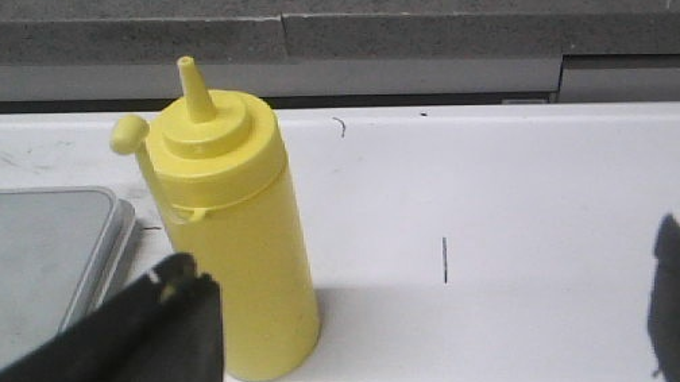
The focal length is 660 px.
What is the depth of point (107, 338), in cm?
8.5
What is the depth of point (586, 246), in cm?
45.0
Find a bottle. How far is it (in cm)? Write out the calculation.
Position in the image: (212, 159)
Opposite edges: (173, 246), (291, 185)
Apparent size = sqrt((291 - 173)**2 + (246 - 185)**2) = 133 px
Real size ~ 5.9 cm
Distance from the camera = focal length * real size / apparent size = 660 * 5.9 / 133 = 29.3 cm
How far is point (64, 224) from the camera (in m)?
0.422
